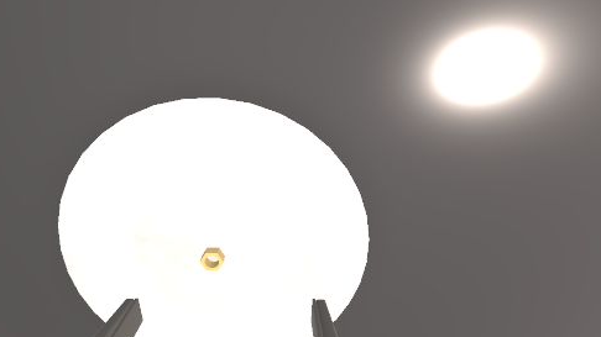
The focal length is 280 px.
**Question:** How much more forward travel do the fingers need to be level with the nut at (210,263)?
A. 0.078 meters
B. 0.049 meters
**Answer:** A

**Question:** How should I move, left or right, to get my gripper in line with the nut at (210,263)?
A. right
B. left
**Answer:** B

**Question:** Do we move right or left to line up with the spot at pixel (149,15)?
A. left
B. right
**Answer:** A

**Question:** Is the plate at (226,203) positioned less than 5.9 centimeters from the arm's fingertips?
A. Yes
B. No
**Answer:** B

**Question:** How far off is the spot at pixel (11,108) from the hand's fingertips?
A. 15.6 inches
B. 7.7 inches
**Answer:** B

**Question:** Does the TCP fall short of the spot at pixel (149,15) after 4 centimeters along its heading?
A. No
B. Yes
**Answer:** B

